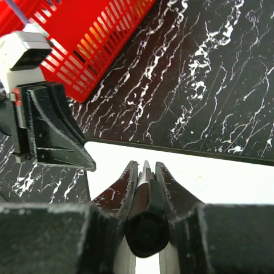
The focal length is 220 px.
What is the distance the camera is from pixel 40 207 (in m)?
0.036

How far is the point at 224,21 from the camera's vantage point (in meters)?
0.466

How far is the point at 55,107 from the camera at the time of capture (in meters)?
0.296

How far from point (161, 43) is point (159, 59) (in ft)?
0.172

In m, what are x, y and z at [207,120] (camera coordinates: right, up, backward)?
(0.124, 0.030, -0.386)

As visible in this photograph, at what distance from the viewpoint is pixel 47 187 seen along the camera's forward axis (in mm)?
500

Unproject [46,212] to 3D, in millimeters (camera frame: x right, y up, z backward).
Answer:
(-14, -12, -35)

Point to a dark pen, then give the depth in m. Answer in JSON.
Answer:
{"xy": [146, 228], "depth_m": 0.075}

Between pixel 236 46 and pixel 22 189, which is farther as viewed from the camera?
pixel 22 189

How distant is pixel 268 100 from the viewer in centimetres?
35.1

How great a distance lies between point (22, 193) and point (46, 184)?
0.072m

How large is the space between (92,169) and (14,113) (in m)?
0.114

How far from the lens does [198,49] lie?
464 millimetres

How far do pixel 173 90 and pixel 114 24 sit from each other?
0.737 ft

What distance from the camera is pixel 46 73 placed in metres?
0.452

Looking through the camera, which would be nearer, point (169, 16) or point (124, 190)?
point (124, 190)

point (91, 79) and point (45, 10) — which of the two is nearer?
point (45, 10)

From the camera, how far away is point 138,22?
58.3 centimetres
